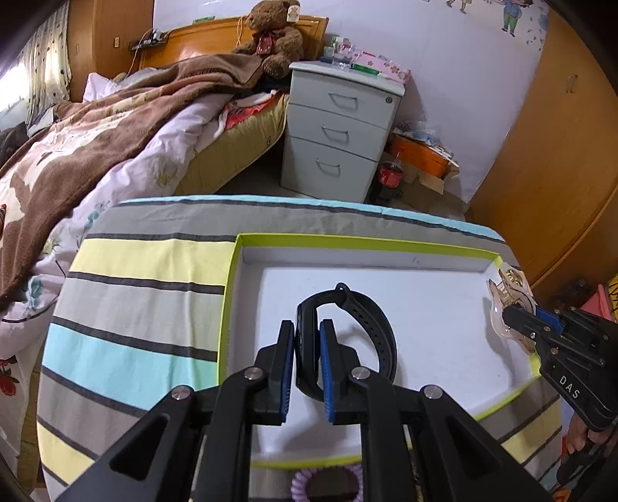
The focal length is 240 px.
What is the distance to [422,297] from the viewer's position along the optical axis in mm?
197

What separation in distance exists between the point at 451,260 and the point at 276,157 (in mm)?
1012

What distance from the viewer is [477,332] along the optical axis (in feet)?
0.60

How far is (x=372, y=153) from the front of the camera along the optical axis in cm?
79.6

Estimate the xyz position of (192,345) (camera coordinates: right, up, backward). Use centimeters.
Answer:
(-7.9, -5.6, -14.6)

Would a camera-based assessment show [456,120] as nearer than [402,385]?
No

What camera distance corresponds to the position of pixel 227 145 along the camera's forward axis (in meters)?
0.61

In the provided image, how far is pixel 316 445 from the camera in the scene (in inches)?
4.67

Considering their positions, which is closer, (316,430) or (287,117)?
(316,430)

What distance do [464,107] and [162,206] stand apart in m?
1.35

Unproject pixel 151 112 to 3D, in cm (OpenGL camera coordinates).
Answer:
(-47.4, 47.4, -50.2)

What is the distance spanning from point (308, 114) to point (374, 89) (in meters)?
0.26

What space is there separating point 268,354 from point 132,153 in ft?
1.78

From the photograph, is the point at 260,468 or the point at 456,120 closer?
the point at 260,468

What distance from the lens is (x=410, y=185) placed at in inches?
40.03

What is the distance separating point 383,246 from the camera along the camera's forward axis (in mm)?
190

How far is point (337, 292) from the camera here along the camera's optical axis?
129 mm

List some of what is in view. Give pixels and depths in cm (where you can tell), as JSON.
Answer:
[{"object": "bed", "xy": [97, 128]}, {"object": "black wristband", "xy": [370, 328], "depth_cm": 13.0}, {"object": "striped cloth", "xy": [147, 294], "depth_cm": 16.2}]
